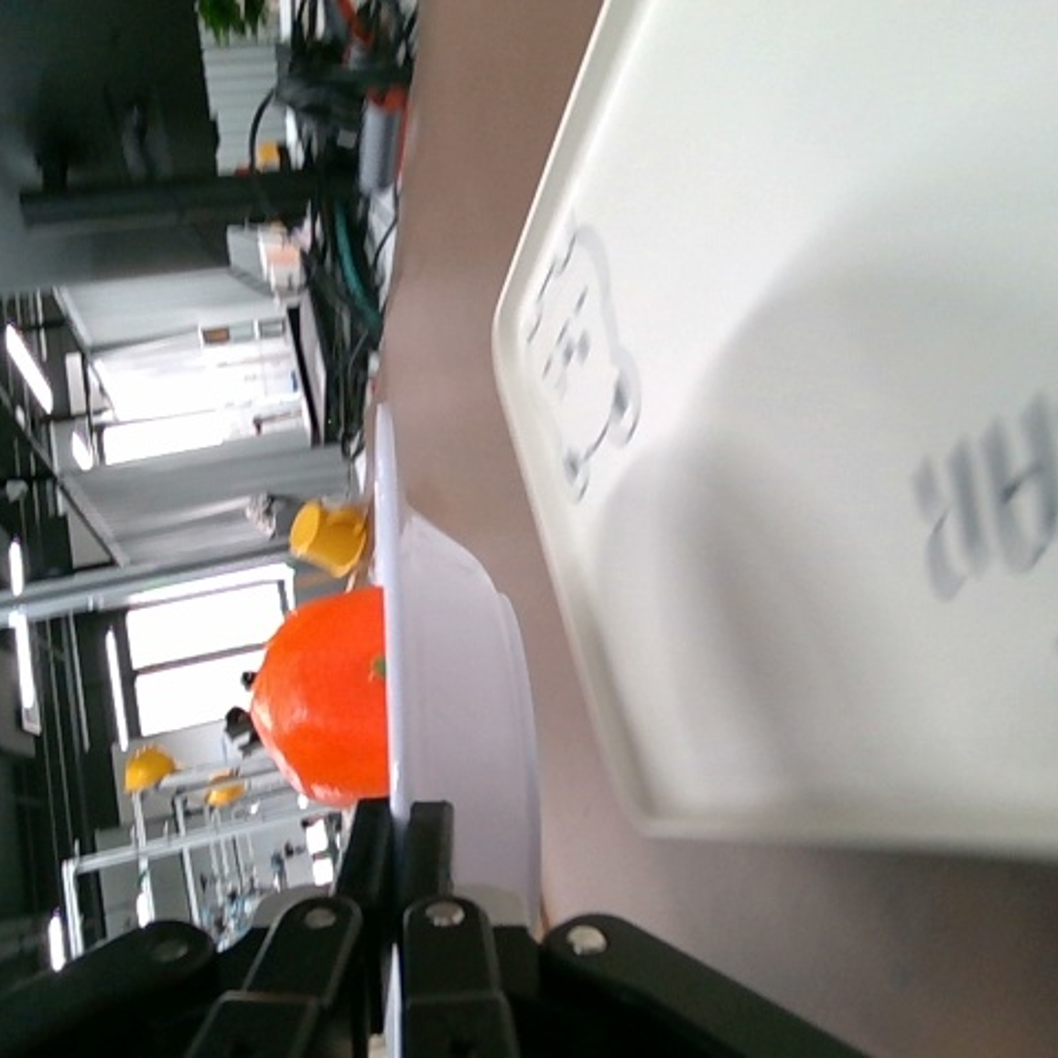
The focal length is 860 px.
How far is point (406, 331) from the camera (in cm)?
76.3
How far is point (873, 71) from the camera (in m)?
0.187
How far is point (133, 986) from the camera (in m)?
0.101
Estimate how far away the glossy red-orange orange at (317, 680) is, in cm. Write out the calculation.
Real span ~ 6.0 cm
Endpoints: (315, 602), (322, 802)
Span in the image = sqrt((322 - 315)**2 + (802 - 602)**2) = 200 px
Distance = focal length * real span / span in the image = 860 * 6.0 / 200 = 25.8 cm
